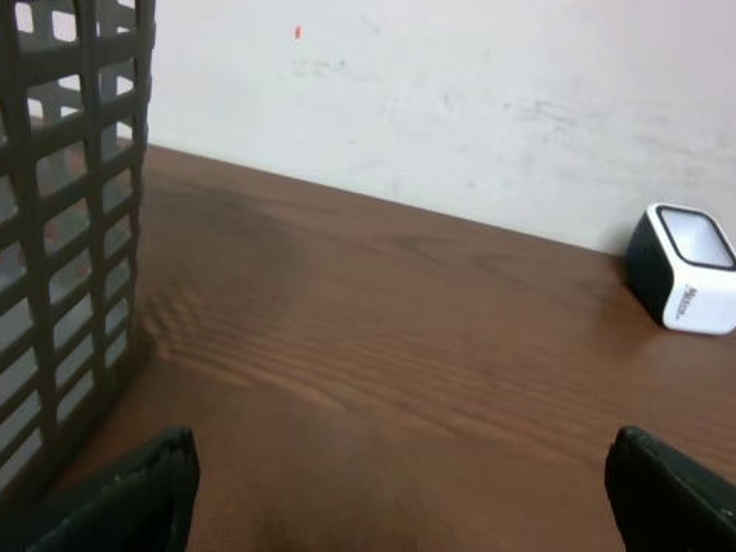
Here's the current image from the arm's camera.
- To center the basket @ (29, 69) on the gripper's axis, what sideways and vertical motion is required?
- 106 mm to the left; 63 mm up.
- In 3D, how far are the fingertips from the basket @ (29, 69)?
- ~149 mm.
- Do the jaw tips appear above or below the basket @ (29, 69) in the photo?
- Below.
